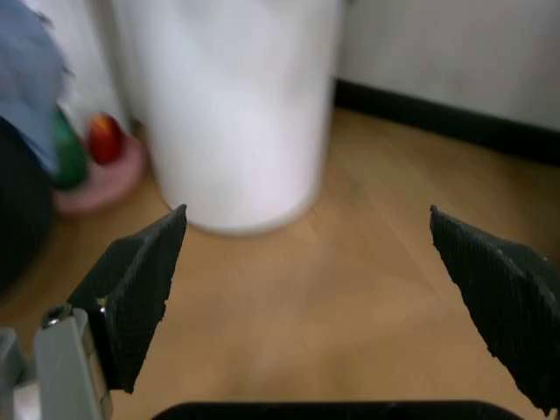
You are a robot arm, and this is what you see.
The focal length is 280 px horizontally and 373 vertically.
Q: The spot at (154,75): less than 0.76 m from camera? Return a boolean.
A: True
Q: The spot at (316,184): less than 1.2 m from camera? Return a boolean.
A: True
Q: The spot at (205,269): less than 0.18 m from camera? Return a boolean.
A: False
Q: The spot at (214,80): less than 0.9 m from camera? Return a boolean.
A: True
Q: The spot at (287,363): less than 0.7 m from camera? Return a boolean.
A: True
